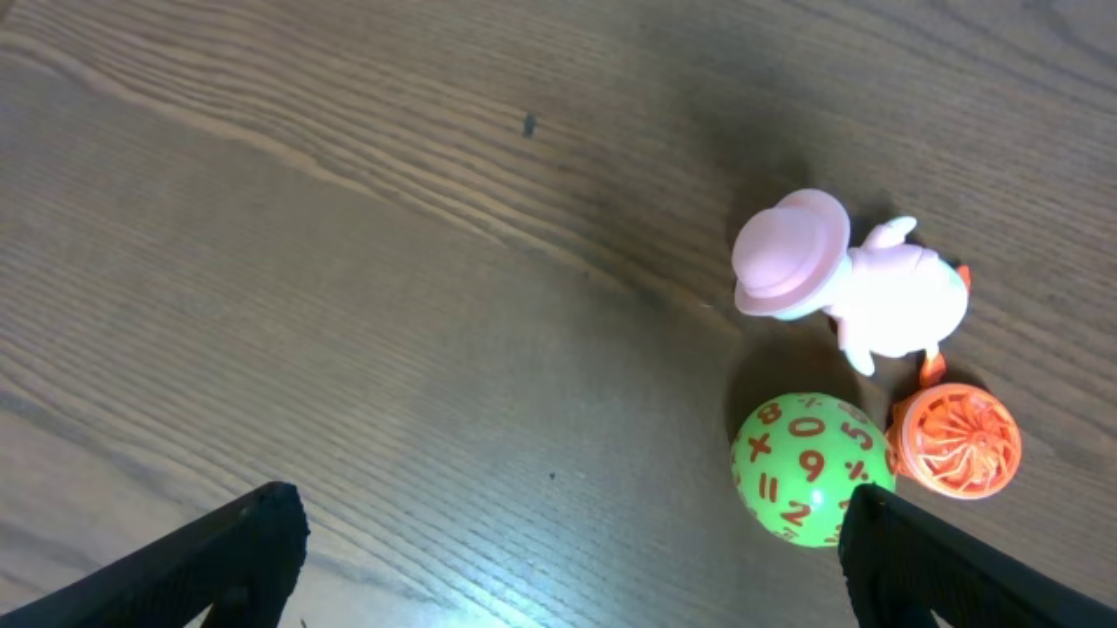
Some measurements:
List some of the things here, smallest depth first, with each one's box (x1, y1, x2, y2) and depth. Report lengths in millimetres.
1. green ball: [731, 392, 895, 548], 225 mm
2. orange plastic toy: [887, 384, 1023, 499], 256 mm
3. pink toy figure: [731, 190, 969, 375], 258 mm

